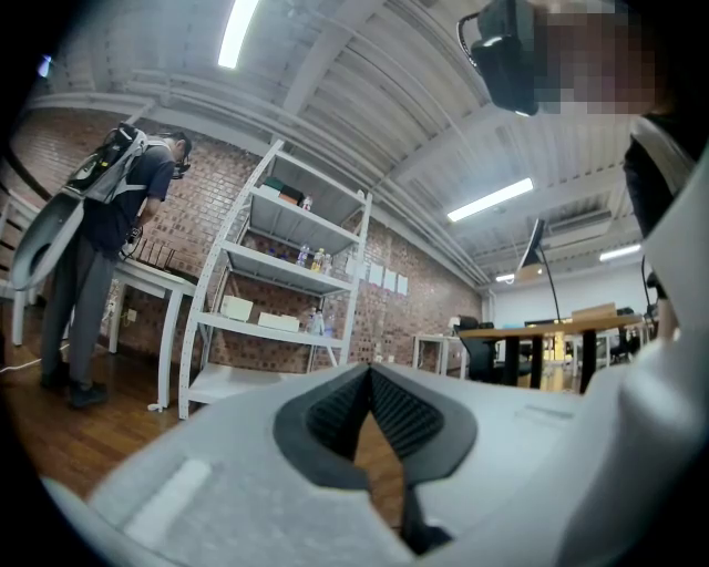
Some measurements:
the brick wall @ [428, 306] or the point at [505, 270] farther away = the point at [505, 270]
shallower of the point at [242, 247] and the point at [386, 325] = the point at [242, 247]
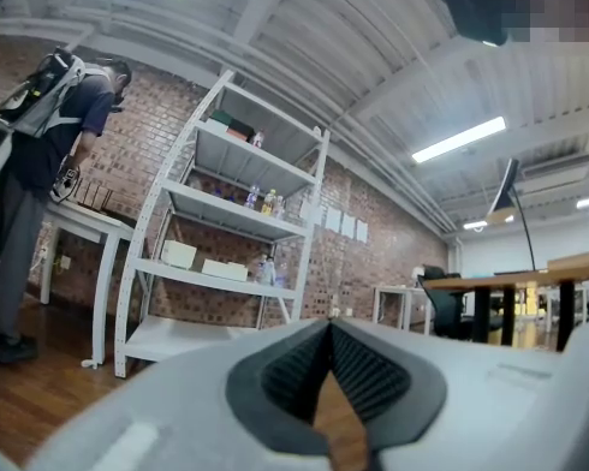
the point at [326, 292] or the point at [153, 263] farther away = the point at [326, 292]
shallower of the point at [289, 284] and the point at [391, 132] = the point at [289, 284]
